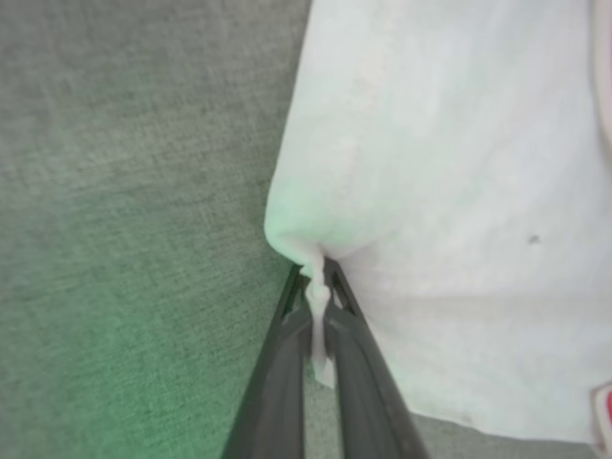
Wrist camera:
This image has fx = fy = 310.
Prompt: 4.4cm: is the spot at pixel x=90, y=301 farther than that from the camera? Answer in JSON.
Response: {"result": true}

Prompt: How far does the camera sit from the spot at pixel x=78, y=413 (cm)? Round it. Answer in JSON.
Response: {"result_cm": 8}

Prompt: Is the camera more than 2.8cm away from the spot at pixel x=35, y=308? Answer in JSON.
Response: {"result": true}

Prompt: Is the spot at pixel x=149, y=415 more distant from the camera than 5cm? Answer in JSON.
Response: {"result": true}

